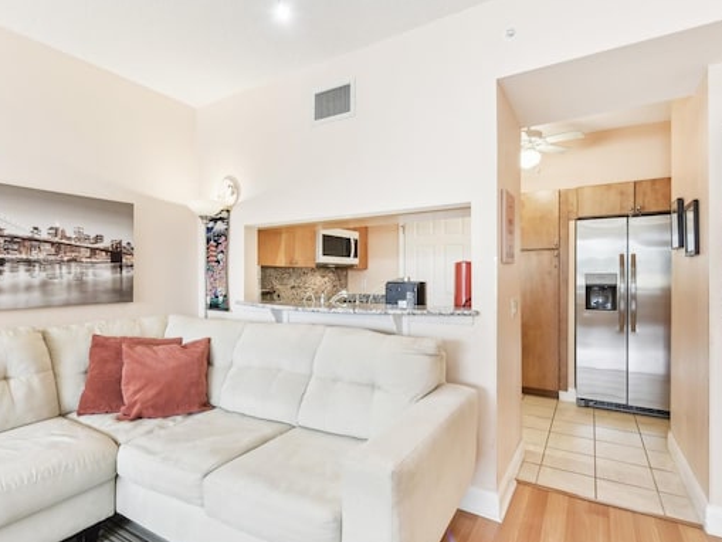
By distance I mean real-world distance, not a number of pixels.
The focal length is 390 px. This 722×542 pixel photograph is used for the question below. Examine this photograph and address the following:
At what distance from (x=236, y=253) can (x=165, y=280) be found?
63 cm

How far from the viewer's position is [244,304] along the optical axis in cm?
306

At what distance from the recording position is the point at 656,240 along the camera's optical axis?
3.40 meters

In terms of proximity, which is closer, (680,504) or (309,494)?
(309,494)

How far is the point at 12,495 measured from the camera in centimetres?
153

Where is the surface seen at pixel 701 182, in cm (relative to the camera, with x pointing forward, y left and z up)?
(204, -181, 47)

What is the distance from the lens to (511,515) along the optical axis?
6.69 feet

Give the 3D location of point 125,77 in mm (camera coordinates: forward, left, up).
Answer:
(2959, 1751, 1440)

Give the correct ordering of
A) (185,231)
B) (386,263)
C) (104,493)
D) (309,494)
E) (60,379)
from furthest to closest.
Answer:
(386,263) > (185,231) > (60,379) > (104,493) > (309,494)

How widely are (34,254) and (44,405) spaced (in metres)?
0.95

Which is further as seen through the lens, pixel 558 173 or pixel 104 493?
pixel 558 173

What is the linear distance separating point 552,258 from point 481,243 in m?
2.20

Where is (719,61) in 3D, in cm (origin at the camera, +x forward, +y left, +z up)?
(186, -173, 101)

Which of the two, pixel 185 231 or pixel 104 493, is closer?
pixel 104 493

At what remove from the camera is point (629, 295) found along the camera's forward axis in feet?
11.4

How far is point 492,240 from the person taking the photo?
2078mm

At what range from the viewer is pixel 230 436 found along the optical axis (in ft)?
6.27

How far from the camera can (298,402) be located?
2.13 m

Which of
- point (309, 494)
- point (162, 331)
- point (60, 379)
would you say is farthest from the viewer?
point (162, 331)

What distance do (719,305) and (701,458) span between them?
2.80 ft

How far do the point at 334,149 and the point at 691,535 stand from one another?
2.88 metres

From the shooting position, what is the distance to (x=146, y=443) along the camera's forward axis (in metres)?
1.85

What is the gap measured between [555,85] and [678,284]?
1.54 meters
